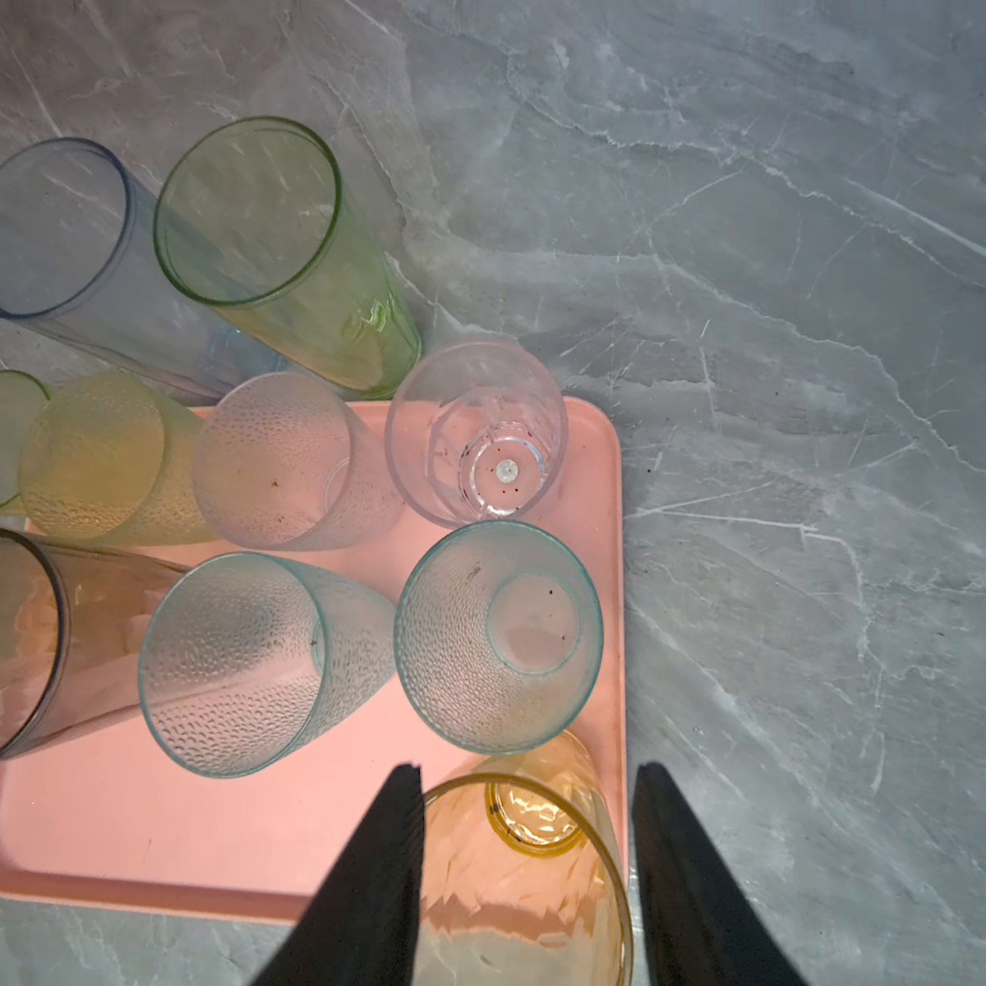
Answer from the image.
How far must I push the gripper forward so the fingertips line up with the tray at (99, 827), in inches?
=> about 5.6 in
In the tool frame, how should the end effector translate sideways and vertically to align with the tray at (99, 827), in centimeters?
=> left by 26.1 cm / down by 22.7 cm
